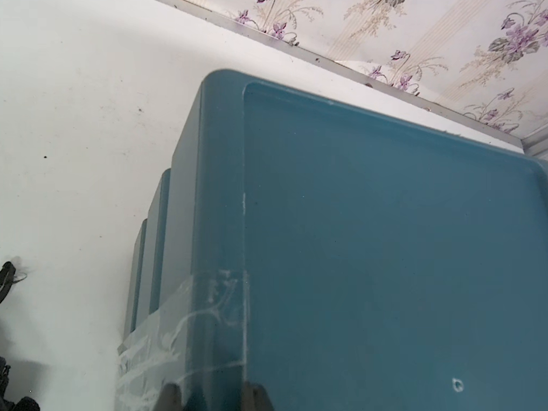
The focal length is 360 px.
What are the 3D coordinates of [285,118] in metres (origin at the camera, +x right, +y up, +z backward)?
(0.003, 0.034, -0.151)

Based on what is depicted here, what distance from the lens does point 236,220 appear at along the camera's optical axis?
11.0 cm

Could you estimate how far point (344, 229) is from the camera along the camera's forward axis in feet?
0.473

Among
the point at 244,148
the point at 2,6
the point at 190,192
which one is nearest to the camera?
the point at 190,192

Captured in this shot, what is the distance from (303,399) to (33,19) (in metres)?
0.425

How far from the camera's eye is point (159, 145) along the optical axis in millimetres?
366

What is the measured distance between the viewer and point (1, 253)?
0.860 ft

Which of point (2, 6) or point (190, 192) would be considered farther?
point (2, 6)

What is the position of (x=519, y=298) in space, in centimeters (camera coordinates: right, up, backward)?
(10.4, -3.8, -17.5)

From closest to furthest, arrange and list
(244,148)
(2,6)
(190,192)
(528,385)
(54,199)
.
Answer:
1. (190,192)
2. (244,148)
3. (528,385)
4. (54,199)
5. (2,6)

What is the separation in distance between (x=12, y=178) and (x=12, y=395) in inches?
6.40

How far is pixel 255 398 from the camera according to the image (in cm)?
8.6

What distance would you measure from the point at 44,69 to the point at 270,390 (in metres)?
0.368

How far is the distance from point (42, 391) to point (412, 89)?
649mm

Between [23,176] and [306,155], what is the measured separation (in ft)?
0.891

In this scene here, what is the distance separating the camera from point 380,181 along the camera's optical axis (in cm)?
16.4

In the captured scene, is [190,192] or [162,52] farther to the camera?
[162,52]

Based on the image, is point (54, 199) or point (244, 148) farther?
point (54, 199)

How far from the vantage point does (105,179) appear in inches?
12.80

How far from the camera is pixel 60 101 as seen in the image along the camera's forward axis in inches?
12.94

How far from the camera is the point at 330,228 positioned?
0.465 feet

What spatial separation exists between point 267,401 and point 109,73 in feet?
1.231

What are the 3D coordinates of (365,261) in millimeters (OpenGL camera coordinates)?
(33, -20, -143)
